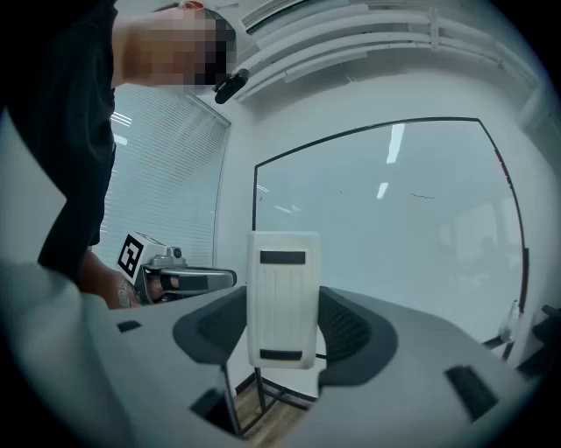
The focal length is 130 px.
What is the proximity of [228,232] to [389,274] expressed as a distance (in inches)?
38.68

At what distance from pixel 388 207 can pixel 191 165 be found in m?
1.128

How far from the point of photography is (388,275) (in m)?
0.330

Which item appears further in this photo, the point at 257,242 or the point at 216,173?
the point at 216,173

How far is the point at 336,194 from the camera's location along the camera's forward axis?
0.476 meters

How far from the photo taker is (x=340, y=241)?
0.437 metres

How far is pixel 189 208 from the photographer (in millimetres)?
764

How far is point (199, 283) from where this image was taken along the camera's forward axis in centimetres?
14.7

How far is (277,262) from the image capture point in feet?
0.330

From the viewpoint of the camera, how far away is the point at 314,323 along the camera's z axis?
94 millimetres

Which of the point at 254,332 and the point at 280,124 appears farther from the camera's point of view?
the point at 280,124

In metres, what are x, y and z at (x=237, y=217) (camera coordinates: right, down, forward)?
(-0.361, -0.037, 1.053)

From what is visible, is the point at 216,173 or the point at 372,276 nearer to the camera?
the point at 372,276

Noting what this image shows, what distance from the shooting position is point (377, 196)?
1.288 ft

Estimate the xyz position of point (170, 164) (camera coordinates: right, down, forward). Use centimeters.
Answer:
(-71.8, -37.6, 67.1)

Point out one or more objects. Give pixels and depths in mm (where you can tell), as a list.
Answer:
- faint dark stroke [424,197]
- eraser [282,297]: 96 mm

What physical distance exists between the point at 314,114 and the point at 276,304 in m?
1.435

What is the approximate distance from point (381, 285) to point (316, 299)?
39.8 centimetres
